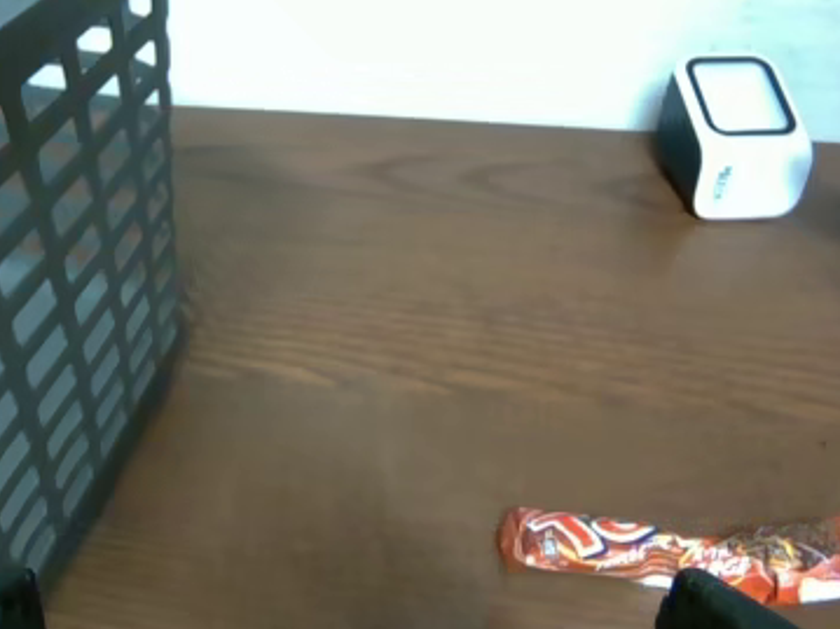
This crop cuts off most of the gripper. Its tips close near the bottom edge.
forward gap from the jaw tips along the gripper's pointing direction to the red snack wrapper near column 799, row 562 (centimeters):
22.3
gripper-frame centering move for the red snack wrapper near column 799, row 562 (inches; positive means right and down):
9.0, 7.8
